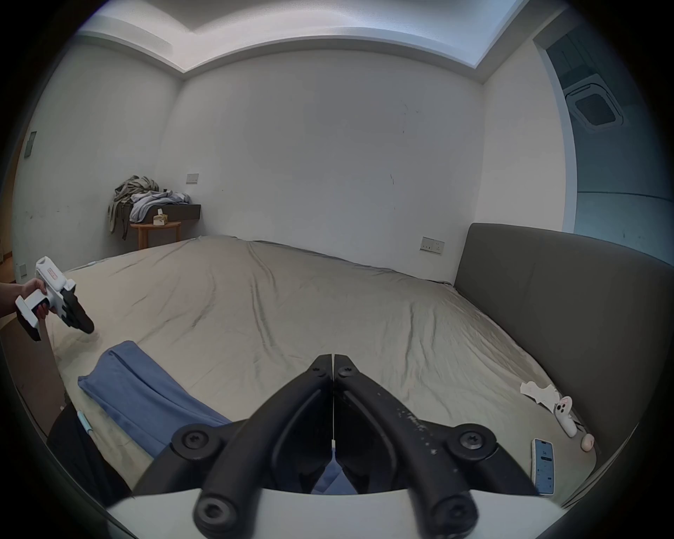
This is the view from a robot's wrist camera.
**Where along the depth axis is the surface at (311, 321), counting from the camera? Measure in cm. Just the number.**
59.1

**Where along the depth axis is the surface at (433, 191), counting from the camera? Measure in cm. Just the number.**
126.0

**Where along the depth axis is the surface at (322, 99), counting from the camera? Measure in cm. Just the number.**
117.9

